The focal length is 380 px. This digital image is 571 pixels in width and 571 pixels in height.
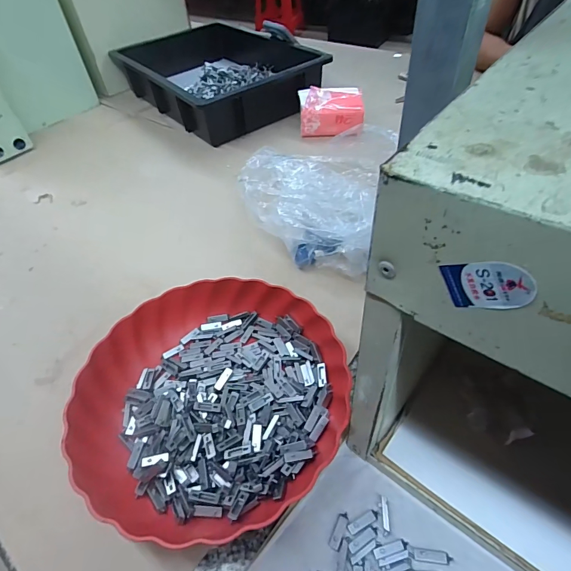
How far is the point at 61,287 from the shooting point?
1.640ft

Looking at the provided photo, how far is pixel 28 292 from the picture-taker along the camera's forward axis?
49.9 cm

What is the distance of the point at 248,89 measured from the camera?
2.227 feet

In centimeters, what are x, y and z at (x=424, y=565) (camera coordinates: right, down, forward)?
(10.2, 20.6, 27.7)

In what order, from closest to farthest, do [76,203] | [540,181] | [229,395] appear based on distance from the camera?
[540,181] → [229,395] → [76,203]

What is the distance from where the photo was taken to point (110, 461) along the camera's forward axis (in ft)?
1.052

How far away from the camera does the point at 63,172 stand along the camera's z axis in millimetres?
696

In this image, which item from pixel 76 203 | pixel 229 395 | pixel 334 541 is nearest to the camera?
pixel 334 541

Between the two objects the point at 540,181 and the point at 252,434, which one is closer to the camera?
the point at 540,181

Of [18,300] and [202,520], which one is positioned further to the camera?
[18,300]

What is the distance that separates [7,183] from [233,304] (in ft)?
1.877

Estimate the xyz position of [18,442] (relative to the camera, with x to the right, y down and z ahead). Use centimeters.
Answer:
(-25.6, 15.0, 36.0)

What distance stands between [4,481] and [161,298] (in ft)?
0.694

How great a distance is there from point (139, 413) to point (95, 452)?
0.049m

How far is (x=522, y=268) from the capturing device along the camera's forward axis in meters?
0.121

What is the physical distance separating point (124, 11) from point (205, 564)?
107.9 centimetres

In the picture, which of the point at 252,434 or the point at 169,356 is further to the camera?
the point at 169,356

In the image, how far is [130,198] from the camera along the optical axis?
2.084 feet

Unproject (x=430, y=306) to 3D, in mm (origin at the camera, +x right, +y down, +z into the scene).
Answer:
(61, 9, 157)

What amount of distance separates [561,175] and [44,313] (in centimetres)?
52.9

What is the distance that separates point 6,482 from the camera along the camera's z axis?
13.14 inches

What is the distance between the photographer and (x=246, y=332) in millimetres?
420
